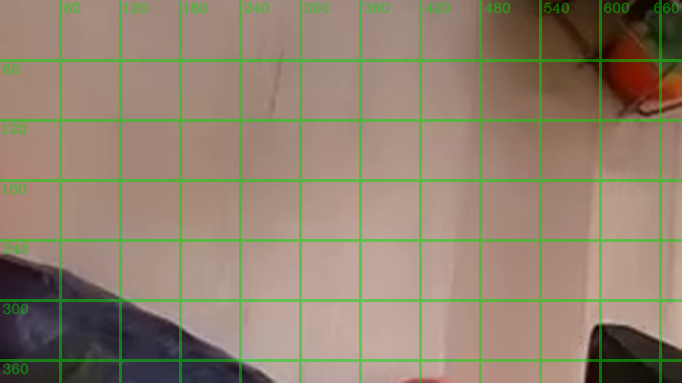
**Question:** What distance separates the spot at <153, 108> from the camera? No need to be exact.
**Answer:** It's about 31 cm away.

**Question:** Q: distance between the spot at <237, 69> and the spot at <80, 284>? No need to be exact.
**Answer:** About 11 cm.

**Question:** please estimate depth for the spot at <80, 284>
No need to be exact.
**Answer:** Maybe 25 cm.

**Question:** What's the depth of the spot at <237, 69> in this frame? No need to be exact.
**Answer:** That's 32 cm.

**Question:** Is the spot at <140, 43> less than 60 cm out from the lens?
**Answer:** yes

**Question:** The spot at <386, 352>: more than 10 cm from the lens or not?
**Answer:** yes

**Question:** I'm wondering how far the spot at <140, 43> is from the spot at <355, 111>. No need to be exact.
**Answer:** Roughly 8 cm.

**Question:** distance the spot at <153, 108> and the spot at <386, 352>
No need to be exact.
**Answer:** Somewhere around 12 cm.

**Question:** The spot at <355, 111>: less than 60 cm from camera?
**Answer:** yes

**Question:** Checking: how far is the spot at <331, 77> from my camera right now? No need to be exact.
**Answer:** Somewhere near 33 cm.

